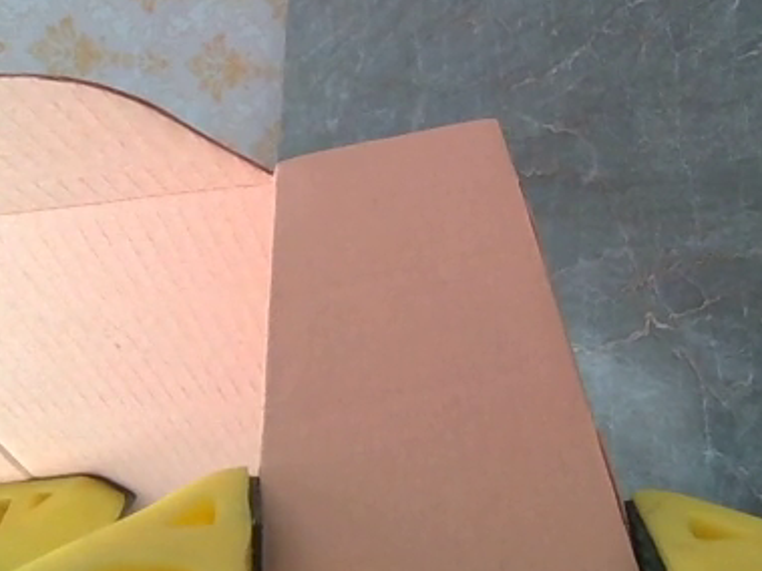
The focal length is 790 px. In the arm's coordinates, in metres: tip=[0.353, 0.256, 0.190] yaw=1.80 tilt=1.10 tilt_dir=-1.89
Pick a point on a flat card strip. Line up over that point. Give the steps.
Flat card strip: pixel (403, 419)
Going straight down, the gripper lands at: (473, 524)
Gap right in the image ≈ -0.002 m
Gap up in the image ≈ 0.014 m
Image right, in the arm's axes = (cos(yaw), sin(yaw)) = (cos(1.80), sin(1.80)) = (-0.227, 0.974)
Image up, in the arm's axes = (-sin(yaw), cos(yaw)) = (-0.974, -0.227)
Move = gap right × image right + gap up × image up = -0.002 × (-0.227, 0.974) + 0.014 × (-0.974, -0.227) = (-0.013, -0.005) m
Target = tip + move = (0.353, 0.256) + (-0.013, -0.005) = (0.340, 0.251) m
Distance to move = √((-0.013)² + (-0.005)²) = 0.014 m
Lined up before moving (within 0.02 m)? 0.014 < 0.02, so yes
